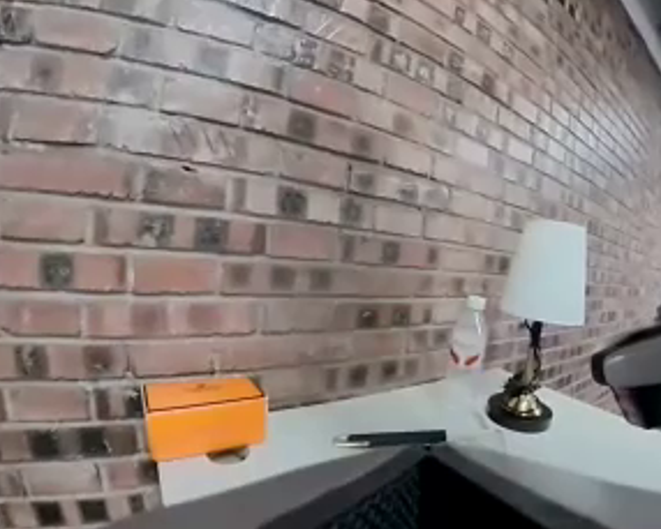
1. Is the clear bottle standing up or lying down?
Standing up
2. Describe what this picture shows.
A white table against a brick wall holds an orange box, a dark pen-like object, a clear bottle and a lamp with a white shade.
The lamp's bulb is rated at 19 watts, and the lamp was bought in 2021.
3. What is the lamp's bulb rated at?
The lamp's bulb is rated at 19 watts.
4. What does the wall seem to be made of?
Brick
5. If you measured from the camera, would the orange box seen at column 199, row 416 or the lamp seen at column 546, row 278 be closer?
The orange box
